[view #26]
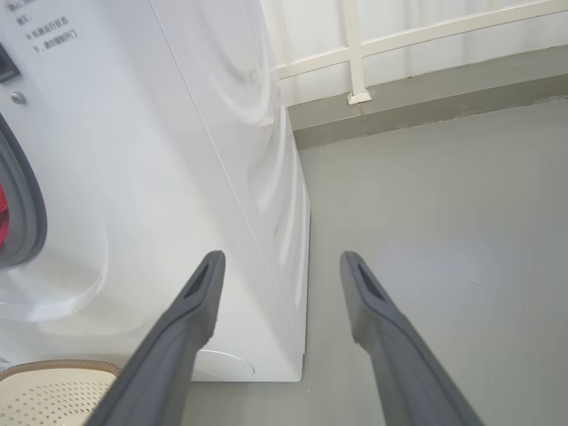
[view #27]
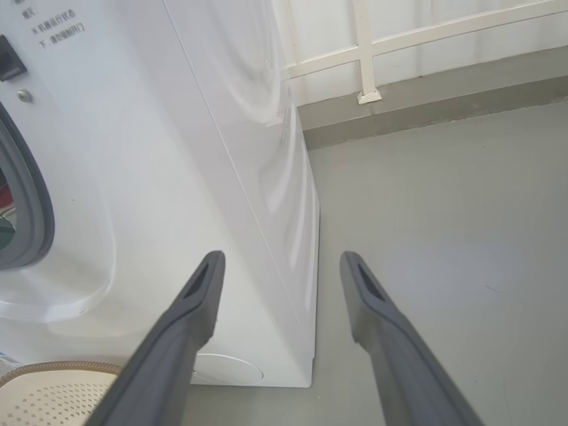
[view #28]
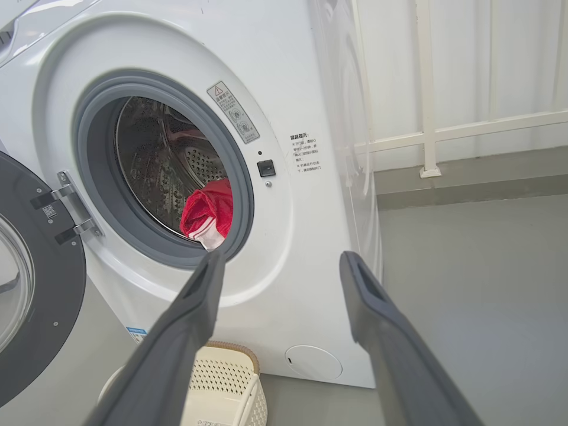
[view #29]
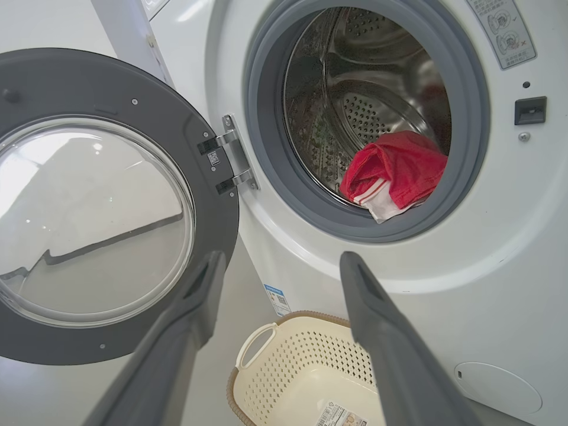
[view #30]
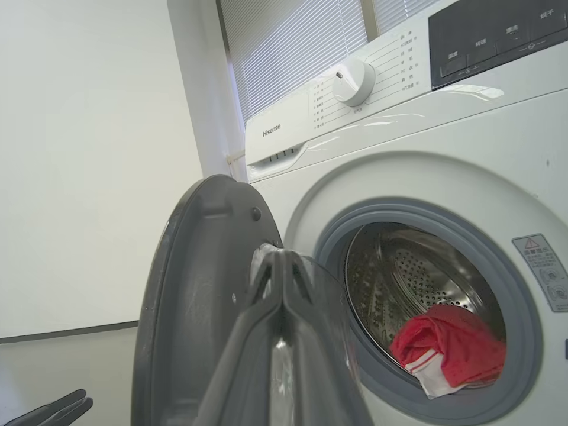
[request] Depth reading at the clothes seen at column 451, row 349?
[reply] approximately 45.0 cm
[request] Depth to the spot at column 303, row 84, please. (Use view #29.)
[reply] approximately 57.9 cm
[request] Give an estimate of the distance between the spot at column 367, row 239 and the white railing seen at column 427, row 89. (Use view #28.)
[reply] approximately 68.6 cm
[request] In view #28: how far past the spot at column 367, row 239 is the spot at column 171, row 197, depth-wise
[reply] approximately 19.2 cm
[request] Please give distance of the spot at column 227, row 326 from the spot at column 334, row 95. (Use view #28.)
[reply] approximately 43.4 cm
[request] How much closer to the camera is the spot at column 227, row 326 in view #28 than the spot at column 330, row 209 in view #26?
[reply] 13.5 cm
